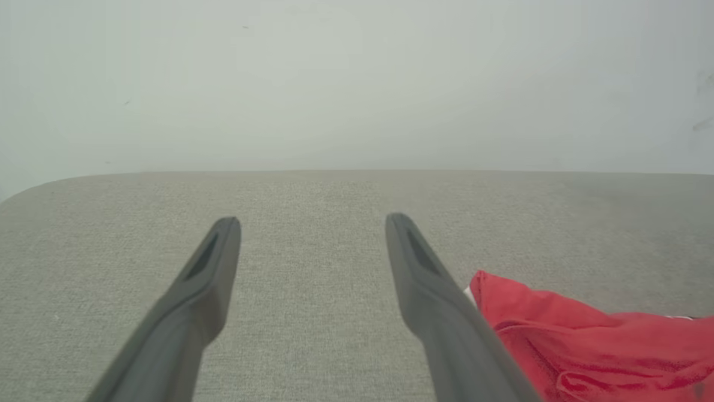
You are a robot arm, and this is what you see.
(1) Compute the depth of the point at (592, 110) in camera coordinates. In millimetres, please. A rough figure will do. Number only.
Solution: 692
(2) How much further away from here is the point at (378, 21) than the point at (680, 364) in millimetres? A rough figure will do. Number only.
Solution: 377
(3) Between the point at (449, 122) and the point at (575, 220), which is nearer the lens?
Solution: point at (575, 220)
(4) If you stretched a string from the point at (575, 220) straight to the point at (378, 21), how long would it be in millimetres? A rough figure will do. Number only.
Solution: 398
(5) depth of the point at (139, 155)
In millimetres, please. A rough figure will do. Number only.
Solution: 646
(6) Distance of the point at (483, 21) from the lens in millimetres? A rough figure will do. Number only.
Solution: 592
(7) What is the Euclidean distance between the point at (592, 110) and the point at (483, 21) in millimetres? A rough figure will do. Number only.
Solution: 277
